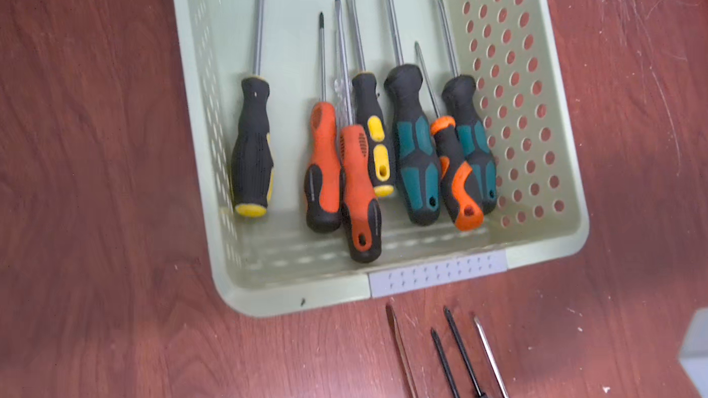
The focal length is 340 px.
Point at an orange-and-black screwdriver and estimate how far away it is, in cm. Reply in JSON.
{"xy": [321, 182], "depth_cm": 22.1}
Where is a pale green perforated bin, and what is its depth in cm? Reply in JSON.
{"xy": [281, 268], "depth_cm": 22.8}
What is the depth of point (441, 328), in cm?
25.9
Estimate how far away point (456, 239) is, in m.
0.27
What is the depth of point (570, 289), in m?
0.30
